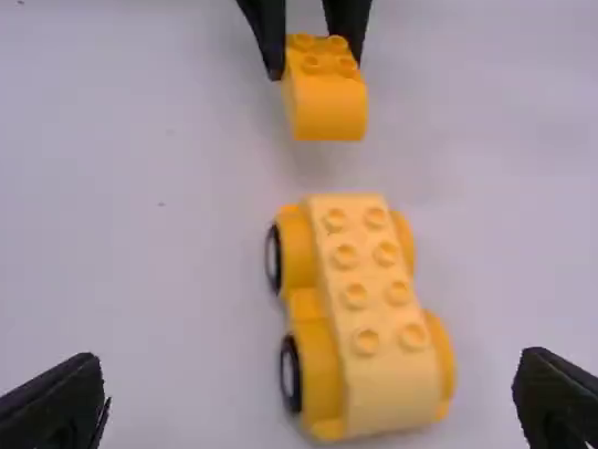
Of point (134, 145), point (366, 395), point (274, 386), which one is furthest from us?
point (134, 145)

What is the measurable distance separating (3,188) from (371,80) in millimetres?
220

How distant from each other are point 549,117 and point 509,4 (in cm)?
15.5

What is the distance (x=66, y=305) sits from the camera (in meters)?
0.174

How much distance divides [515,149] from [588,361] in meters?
0.135

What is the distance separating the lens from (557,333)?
201 millimetres

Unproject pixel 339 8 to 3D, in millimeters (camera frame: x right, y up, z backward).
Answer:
(20, 107, -211)

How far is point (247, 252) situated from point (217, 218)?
2.3cm

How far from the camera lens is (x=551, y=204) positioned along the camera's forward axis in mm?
249

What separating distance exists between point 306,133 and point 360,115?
0.025 m

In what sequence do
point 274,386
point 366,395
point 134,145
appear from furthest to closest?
point 134,145
point 274,386
point 366,395

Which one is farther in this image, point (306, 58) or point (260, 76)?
point (260, 76)

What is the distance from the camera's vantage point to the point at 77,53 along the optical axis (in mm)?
258

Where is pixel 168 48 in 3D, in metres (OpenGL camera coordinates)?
(-0.083, 0.112, -0.274)

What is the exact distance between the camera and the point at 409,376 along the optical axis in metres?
0.142

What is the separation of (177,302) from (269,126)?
4.54 inches

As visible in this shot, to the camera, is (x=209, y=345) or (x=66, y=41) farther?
(x=66, y=41)

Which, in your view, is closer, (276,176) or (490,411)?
(490,411)

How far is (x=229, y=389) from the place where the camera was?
0.542ft

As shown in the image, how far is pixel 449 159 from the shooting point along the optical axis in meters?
0.256

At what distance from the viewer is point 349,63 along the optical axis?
0.629 feet

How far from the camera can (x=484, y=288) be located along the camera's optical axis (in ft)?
0.684

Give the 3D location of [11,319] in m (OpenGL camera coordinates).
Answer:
(-0.110, -0.036, -0.168)
